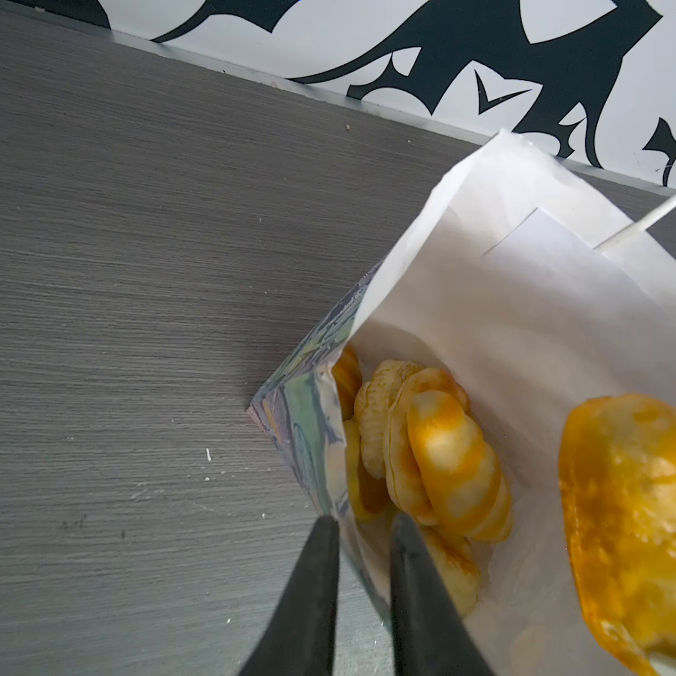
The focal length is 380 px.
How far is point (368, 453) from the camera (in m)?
0.25
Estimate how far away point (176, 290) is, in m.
0.34
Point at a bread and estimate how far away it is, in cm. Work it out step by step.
Position in the image: (461, 472)
Endpoints: (429, 391), (486, 540)
Apparent span = sqrt((486 - 429)^2 + (540 - 391)^2) = 160 px
Real span: about 8.9 cm
Distance from the camera = focal length * real span / apparent span = 380 * 8.9 / 160 = 21.1 cm
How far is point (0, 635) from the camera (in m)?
0.25
